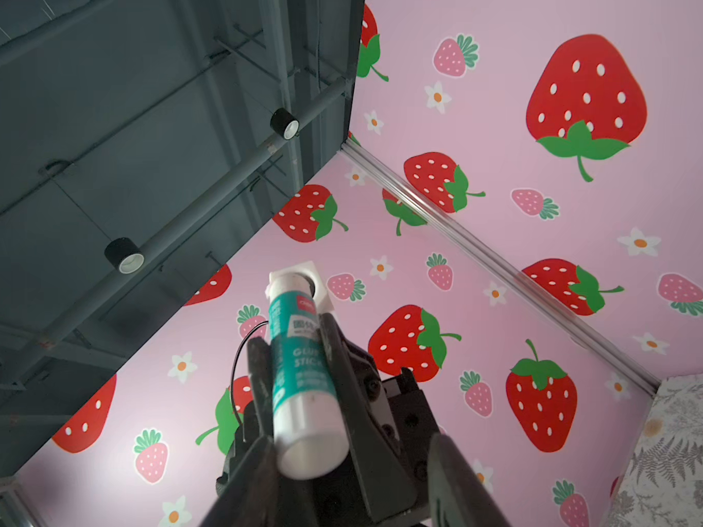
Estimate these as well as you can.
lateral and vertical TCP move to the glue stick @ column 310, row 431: Left: 0.01m, then up: 0.01m.
